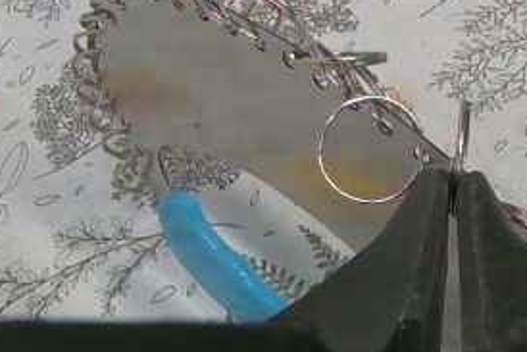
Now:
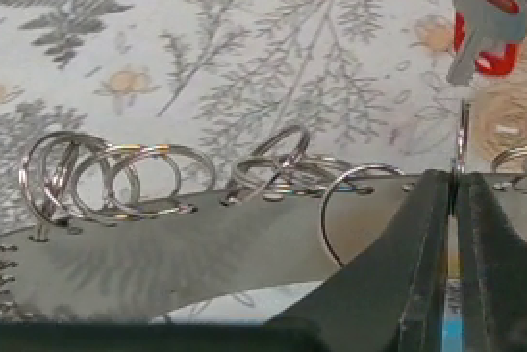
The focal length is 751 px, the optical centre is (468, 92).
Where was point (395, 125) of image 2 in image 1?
out of view
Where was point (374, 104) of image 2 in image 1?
out of view
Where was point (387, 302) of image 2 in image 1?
on the gripper
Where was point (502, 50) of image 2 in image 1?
moved
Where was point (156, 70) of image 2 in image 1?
out of view
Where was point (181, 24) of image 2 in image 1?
out of view
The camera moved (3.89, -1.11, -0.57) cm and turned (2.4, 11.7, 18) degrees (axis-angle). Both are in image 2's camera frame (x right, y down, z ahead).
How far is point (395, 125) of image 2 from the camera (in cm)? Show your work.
Same point in image 1: out of view, so can't triangulate
Estimated depth ≈ 30.1 cm
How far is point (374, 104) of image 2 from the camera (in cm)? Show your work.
Same point in image 1: out of view, so can't triangulate
Estimated depth ≈ 30.6 cm
